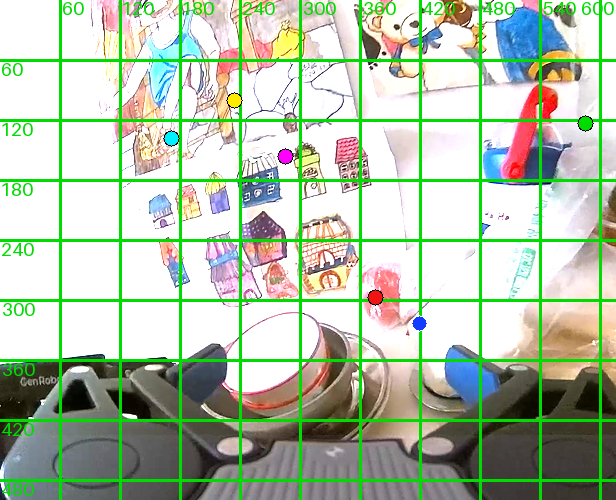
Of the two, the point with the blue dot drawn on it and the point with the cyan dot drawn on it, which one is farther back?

The point with the cyan dot drawn on it

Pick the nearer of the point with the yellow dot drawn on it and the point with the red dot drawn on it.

The point with the red dot drawn on it

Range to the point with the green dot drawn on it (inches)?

Approx. 11.1 in

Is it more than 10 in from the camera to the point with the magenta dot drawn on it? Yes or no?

Yes

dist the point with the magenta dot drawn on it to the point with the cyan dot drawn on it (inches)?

Approx. 6.9 in

